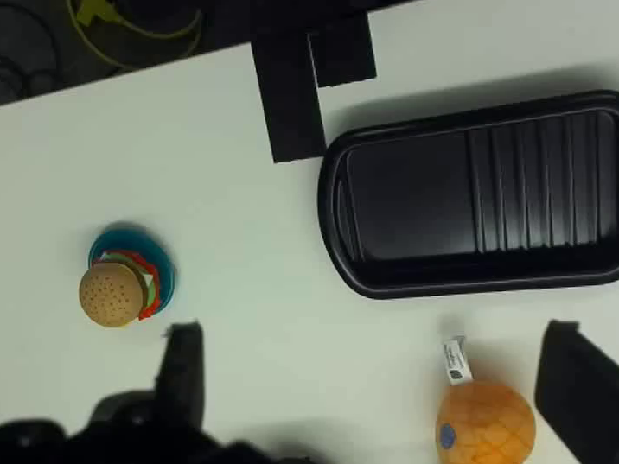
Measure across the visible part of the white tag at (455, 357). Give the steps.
Real size: about 4.0 cm
Opposite edges: (451, 338), (461, 383)
Size in the image = sqrt((461 - 451)^2 + (383 - 338)^2) = 46 px
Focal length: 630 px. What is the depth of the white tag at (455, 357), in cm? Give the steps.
Distance = focal length * real size / size in the image = 630 * 4.0 / 46 = 54.8 cm
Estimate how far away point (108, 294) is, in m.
0.63
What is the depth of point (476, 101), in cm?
50.9
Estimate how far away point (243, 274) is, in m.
0.64
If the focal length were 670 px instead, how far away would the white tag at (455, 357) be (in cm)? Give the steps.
Distance = focal length * real size / size in the image = 670 * 4.0 / 46 = 58.3 cm
